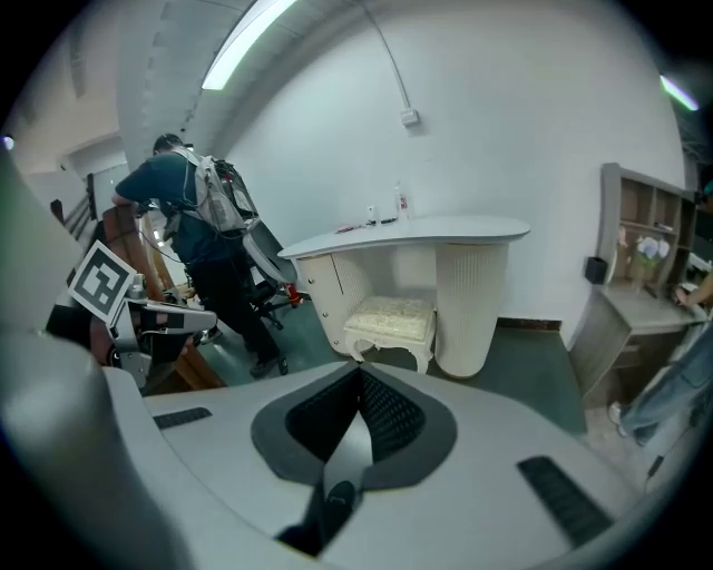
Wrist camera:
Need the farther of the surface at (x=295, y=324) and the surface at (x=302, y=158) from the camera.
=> the surface at (x=295, y=324)
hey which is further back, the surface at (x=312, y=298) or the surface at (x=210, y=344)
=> the surface at (x=210, y=344)
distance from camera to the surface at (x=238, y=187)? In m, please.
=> 0.74 m
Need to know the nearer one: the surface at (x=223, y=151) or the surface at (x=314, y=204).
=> the surface at (x=314, y=204)
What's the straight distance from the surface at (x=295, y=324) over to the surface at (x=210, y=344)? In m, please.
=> 1.17 m
